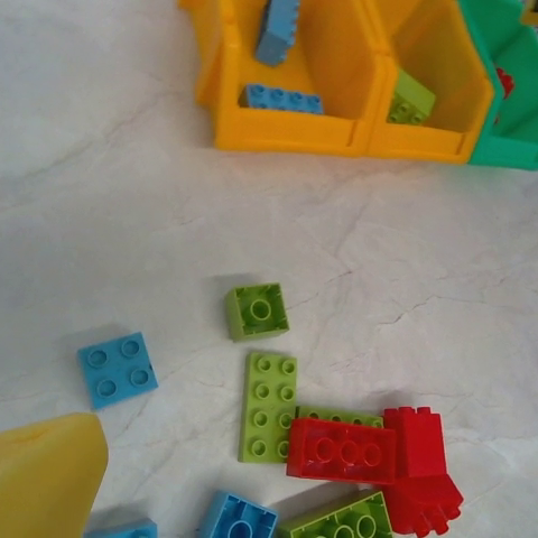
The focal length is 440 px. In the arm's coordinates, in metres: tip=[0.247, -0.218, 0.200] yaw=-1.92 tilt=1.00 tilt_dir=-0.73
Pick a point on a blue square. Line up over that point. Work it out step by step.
Blue square: at (117, 369)
Going straight down, the gripper lands at: (159, 462)
Offset right in the image ≈ -0.031 m
Offset up in the image ≈ 0.043 m
Image right, in the arm's axes = (cos(yaw), sin(yaw)) = (cos(-1.92), sin(-1.92)) = (-0.342, -0.940)
Image up, in the arm's axes = (-sin(yaw), cos(yaw)) = (0.940, -0.342)
Move = offset right × image right + offset up × image up = -0.031 × (-0.342, -0.940) + 0.043 × (0.940, -0.342) = (0.051, 0.014) m
New position = tip + move = (0.247, -0.218) + (0.051, 0.014) = (0.298, -0.204) m
Distance to move = √(0.051² + 0.014²) = 0.053 m
Lined up already (within 0.02 m)? 0.053 ≥ 0.02, so no
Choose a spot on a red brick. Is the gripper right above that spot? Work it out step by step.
Red brick: at (342, 450)
Going straight down, the gripper lands at: (159, 462)
Offset right in the image ≈ 0.099 m
Offset up in the image ≈ 0.006 m
Image right, in the arm's axes = (cos(yaw), sin(yaw)) = (cos(-1.92), sin(-1.92)) = (-0.342, -0.940)
Image up, in the arm's axes = (-sin(yaw), cos(yaw)) = (0.940, -0.342)
Move = offset right × image right + offset up × image up = 0.099 × (-0.342, -0.940) + 0.006 × (0.940, -0.342) = (-0.028, -0.095) m
New position = tip + move = (0.247, -0.218) + (-0.028, -0.095) = (0.219, -0.313) m
Distance to move = √((-0.028)² + (-0.095)²) = 0.099 m
Lined up (within 0.02 m)? 0.099 ≥ 0.02, so no
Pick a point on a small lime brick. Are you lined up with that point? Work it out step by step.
Small lime brick: at (257, 311)
Going straight down, the gripper lands at: (159, 462)
Offset right in the image ≈ 0.045 m
Offset up in the image ≈ 0.088 m
Image right, in the arm's axes = (cos(yaw), sin(yaw)) = (cos(-1.92), sin(-1.92)) = (-0.342, -0.940)
Image up, in the arm's axes = (-sin(yaw), cos(yaw)) = (0.940, -0.342)
Move = offset right × image right + offset up × image up = 0.045 × (-0.342, -0.940) + 0.088 × (0.940, -0.342) = (0.067, -0.072) m
New position = tip + move = (0.247, -0.218) + (0.067, -0.072) = (0.314, -0.290) m
Distance to move = √(0.067² + (-0.072)²) = 0.098 m
Lined up (within 0.02 m)? 0.098 ≥ 0.02, so no
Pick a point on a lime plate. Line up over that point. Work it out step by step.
Lime plate: at (269, 405)
Going straight down, the gripper lands at: (159, 462)
Offset right in the image ≈ 0.058 m
Offset up in the image ≈ 0.032 m
Image right, in the arm's axes = (cos(yaw), sin(yaw)) = (cos(-1.92), sin(-1.92)) = (-0.342, -0.940)
Image up, in the arm's axes = (-sin(yaw), cos(yaw)) = (0.940, -0.342)
Move = offset right × image right + offset up × image up = 0.058 × (-0.342, -0.940) + 0.032 × (0.940, -0.342) = (0.010, -0.065) m
New position = tip + move = (0.247, -0.218) + (0.010, -0.065) = (0.257, -0.283) m
Distance to move = √(0.010² + (-0.065)²) = 0.066 m
Lined up already (within 0.02 m)? 0.066 ≥ 0.02, so no
